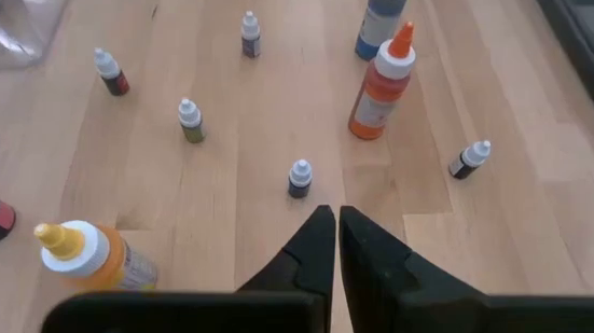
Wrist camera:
1. Cutting away the image from the top down, is the tiny white-capped bottle at [189, 112] gone before the small white-capped bottle at [249, 25]? Return JSON.
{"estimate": "no"}
2. If this photo were rotated 180 degrees, would the tiny white-capped bottle at [189, 112] end up left of centre? Return JSON.
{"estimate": "no"}
3. To shift a zoomed-in viewing window from the tiny dark food coloring bottle at [474, 155] over to the tiny white-capped bottle at [189, 112], would the window move right or left? Return JSON.
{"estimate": "left"}
4. Sweeping your eyes left to right across the picture, which one do you see second, the tiny dark food coloring bottle at [474, 155] or the small white-capped bottle at [249, 25]? Return JSON.
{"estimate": "the tiny dark food coloring bottle"}
5. If a banner gradually covered the image from the top down, which of the small white-capped bottle at [249, 25] or the tiny dark food coloring bottle at [474, 155] would be hidden first? Return JSON.
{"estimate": "the small white-capped bottle"}
